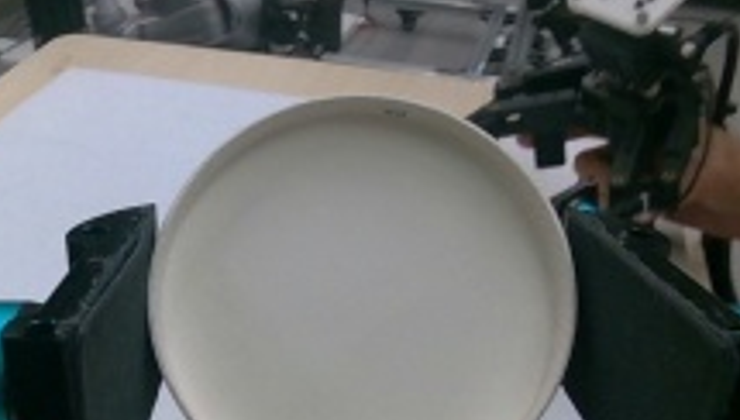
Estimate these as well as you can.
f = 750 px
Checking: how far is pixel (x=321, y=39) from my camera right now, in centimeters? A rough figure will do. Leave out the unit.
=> 202
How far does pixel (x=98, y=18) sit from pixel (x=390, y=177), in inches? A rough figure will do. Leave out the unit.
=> 89
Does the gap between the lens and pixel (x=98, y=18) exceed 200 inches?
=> no
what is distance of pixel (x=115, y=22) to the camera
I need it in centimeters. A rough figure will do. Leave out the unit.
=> 211
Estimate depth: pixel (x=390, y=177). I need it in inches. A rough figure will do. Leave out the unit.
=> 4
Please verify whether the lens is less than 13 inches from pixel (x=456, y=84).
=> no
